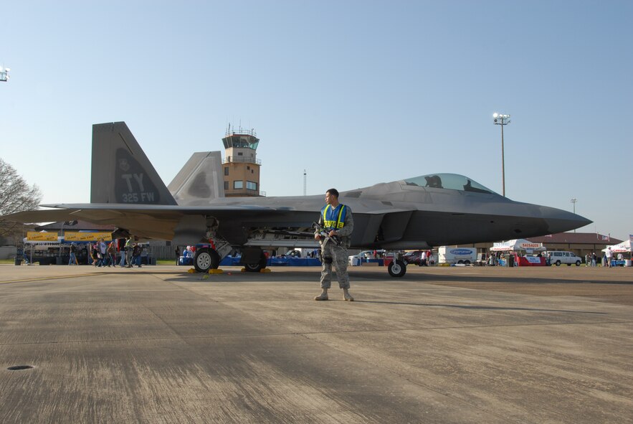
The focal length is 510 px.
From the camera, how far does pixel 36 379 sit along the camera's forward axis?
3043mm

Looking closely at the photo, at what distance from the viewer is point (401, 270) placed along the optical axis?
14367 millimetres

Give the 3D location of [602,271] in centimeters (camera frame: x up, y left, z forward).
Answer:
(-273, -1311, 2344)

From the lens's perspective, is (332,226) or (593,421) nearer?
(593,421)

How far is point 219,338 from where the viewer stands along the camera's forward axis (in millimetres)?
4434

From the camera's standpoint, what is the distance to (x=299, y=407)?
8.44 feet

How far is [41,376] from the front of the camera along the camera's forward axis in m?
3.11

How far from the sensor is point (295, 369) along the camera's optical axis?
3.34 metres

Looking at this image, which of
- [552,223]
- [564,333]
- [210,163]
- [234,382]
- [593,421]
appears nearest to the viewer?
[593,421]

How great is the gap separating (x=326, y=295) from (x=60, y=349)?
13.8ft

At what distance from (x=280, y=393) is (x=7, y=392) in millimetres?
1469

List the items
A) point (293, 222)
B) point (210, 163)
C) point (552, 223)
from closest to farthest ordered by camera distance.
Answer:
point (552, 223)
point (293, 222)
point (210, 163)

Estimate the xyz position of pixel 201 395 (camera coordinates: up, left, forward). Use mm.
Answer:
(-988, 621, 2754)

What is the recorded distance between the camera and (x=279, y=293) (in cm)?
859

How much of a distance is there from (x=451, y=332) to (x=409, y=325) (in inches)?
20.4

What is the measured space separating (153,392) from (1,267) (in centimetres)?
2582

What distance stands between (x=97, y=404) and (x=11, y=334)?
8.42ft

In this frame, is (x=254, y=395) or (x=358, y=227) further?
(x=358, y=227)

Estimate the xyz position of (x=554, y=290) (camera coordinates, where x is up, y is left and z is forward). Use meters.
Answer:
(-1.57, -4.73, 10.17)

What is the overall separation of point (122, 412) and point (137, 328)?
99.9 inches

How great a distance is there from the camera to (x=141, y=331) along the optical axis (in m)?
4.73

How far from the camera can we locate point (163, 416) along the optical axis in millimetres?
2428

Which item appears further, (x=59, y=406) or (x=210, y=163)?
(x=210, y=163)
